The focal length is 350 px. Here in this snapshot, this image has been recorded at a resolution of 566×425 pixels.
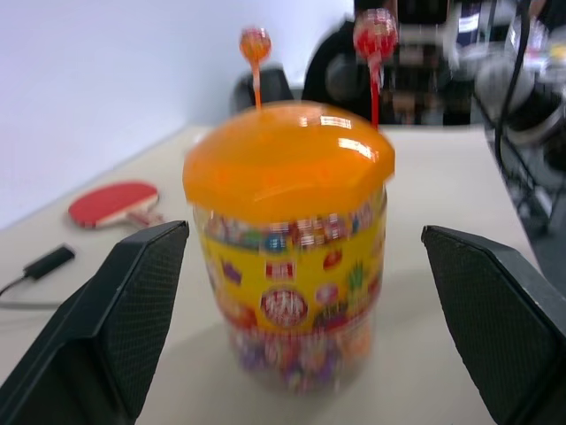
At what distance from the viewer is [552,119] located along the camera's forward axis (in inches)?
14.08

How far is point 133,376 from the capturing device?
0.067 m

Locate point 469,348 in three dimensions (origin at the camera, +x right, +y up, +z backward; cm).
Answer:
(4.2, -3.0, -7.8)

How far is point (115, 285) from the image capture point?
0.211 feet

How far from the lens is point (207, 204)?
0.207m

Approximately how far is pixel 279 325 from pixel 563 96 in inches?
14.48

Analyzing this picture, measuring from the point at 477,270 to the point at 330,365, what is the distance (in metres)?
0.206

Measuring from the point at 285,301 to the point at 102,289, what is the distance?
16.6cm

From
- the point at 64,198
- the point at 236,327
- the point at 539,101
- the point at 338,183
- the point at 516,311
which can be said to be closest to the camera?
the point at 516,311

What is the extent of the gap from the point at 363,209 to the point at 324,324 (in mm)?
84

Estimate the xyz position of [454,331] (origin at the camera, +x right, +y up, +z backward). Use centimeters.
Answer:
(4.2, -2.9, -8.6)

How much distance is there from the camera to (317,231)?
0.192 m

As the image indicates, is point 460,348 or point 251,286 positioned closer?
point 460,348

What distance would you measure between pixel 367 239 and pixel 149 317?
6.17 inches

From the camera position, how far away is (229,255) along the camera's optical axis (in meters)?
0.216

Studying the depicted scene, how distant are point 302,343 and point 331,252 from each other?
0.081 metres

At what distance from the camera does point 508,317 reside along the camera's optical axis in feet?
0.216

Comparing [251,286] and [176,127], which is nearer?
[251,286]

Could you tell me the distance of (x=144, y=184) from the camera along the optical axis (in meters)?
0.634

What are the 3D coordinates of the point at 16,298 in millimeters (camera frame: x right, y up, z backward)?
(-305, -98, -397)

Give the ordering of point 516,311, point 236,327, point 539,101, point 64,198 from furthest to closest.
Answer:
1. point 64,198
2. point 539,101
3. point 236,327
4. point 516,311

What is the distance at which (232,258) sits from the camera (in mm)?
216

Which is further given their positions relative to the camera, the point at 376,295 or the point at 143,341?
the point at 376,295
